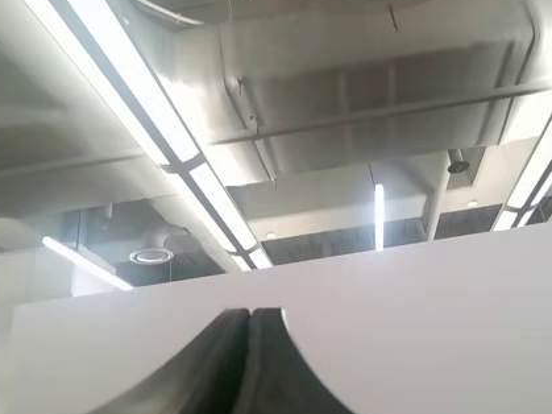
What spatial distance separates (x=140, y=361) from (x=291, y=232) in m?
4.027

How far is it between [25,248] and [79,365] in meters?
4.733

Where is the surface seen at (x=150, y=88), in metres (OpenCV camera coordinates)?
(-0.508, -0.482, 2.117)

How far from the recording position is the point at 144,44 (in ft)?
7.584

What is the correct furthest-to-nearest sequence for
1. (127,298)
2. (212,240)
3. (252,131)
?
(212,240)
(252,131)
(127,298)

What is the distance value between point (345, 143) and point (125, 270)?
268.6cm

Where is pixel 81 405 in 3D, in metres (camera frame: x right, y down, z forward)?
(-0.265, 0.270, 0.715)

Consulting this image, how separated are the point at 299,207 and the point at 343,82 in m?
1.980

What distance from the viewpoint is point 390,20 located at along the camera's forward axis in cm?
220.8

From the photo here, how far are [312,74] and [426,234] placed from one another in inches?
125.60

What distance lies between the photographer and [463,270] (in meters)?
0.674

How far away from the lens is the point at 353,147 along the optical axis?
116.14 inches

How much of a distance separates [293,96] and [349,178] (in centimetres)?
150.2

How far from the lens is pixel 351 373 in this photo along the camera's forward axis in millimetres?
653

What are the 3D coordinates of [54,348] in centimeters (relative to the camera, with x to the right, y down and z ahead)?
(-31.9, 20.4, 75.9)

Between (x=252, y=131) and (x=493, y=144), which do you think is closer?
(x=252, y=131)

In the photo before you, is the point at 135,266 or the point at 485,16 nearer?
the point at 485,16

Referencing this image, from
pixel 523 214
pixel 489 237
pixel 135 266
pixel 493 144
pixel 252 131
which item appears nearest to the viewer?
pixel 489 237

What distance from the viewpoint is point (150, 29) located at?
2.375 metres

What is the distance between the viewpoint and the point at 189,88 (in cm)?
244.3

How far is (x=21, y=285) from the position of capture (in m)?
4.780

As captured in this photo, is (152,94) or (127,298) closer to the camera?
(127,298)

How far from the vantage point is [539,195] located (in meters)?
3.318
